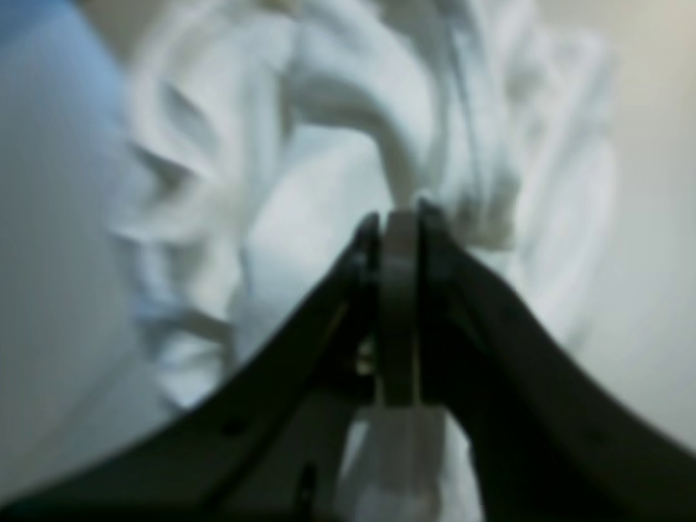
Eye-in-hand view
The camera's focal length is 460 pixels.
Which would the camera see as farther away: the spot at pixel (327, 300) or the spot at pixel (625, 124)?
The spot at pixel (625, 124).
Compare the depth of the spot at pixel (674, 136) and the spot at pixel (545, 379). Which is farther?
The spot at pixel (674, 136).
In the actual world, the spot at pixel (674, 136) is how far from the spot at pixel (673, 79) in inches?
1.4 inches.
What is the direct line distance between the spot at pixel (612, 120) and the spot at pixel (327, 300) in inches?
7.4 inches.
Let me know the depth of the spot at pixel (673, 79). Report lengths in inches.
7.9 inches.
